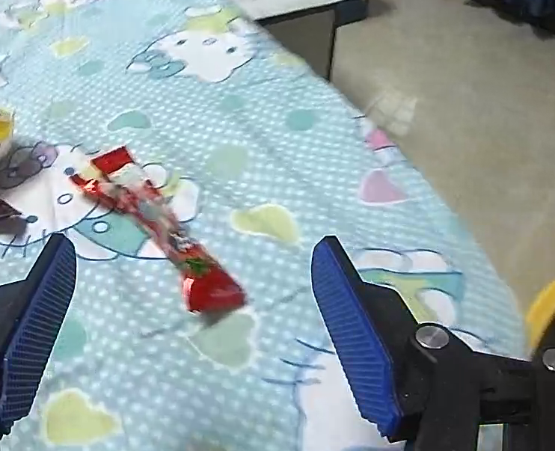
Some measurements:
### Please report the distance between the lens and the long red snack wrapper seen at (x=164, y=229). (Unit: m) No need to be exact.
roughly 0.21m

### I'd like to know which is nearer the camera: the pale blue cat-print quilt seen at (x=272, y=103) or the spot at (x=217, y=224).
the spot at (x=217, y=224)

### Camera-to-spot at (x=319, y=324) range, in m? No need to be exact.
roughly 0.20m

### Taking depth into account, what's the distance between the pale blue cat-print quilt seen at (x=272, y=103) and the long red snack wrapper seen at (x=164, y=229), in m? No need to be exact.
roughly 0.13m

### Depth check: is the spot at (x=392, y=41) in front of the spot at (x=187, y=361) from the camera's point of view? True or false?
false

